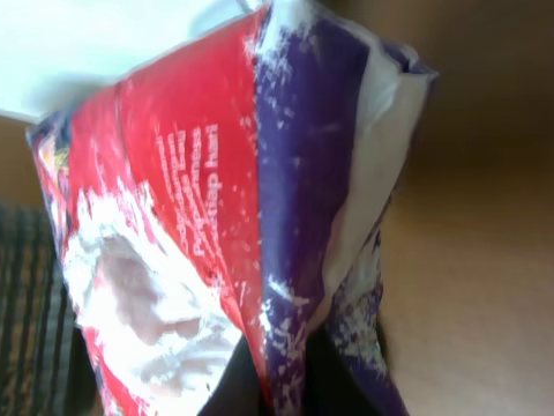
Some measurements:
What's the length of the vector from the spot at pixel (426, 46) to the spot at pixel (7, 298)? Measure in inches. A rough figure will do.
Around 23 inches.
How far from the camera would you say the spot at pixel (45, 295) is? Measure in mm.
Somewhere near 535 millimeters.
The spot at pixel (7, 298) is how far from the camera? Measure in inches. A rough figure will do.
About 20 inches.
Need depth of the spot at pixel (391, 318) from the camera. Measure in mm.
Looks like 238 millimeters.
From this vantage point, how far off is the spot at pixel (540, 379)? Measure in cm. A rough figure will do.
18 centimeters, roughly.
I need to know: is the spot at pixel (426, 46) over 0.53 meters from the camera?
No.
